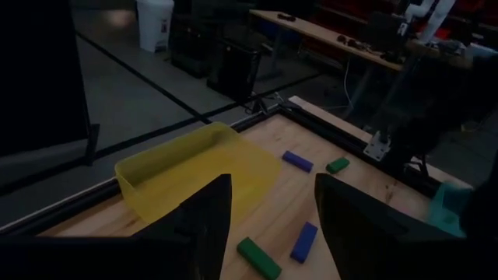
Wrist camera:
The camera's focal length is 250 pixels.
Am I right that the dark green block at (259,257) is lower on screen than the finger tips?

Yes.

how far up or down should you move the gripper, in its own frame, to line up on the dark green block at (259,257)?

It's 9.8 inches down.

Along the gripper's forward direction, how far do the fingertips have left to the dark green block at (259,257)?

8.3 inches more.

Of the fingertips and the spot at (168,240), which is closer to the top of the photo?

The fingertips are nearer the top of the photo than the spot at (168,240).

